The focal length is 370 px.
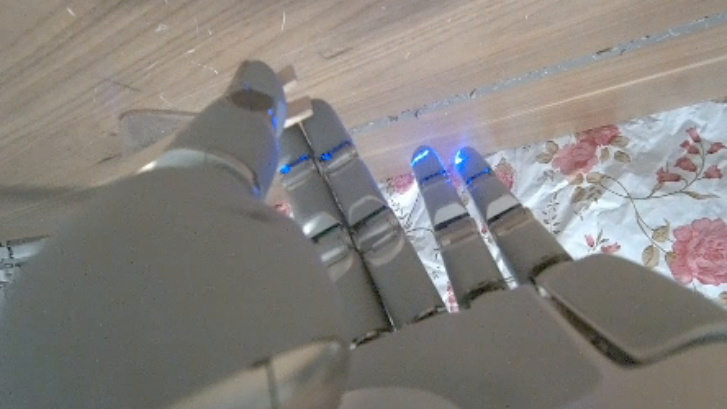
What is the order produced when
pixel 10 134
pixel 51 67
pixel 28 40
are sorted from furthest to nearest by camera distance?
pixel 10 134 > pixel 51 67 > pixel 28 40

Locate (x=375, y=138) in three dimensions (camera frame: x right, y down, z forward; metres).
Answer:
(0.019, -0.072, 0.447)

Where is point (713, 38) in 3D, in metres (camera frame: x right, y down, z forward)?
(0.301, -0.132, 0.281)

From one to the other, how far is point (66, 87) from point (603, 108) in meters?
0.518

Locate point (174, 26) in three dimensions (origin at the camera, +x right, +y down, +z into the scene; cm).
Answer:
(-9.9, -8.7, 22.1)

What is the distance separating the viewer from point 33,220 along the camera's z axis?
0.659 metres

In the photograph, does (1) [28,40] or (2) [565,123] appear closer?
(1) [28,40]

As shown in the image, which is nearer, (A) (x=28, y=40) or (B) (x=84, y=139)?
(A) (x=28, y=40)

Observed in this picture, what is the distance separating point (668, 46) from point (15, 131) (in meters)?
0.537

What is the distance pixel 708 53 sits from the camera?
0.309 m

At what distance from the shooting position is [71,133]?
1.137ft

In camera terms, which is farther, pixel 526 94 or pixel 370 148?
pixel 370 148

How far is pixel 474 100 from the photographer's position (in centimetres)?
36.6

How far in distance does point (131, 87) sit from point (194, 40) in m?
0.077

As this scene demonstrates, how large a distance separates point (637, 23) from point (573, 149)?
309mm

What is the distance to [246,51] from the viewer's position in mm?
250

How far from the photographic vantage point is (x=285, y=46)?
0.812 ft

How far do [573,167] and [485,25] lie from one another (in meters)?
0.378

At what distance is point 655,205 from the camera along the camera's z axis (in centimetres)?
45.3

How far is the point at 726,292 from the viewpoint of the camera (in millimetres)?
397

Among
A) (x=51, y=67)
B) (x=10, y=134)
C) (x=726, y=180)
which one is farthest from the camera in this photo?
(x=726, y=180)

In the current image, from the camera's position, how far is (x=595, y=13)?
0.234 meters

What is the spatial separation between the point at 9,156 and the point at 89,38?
230mm
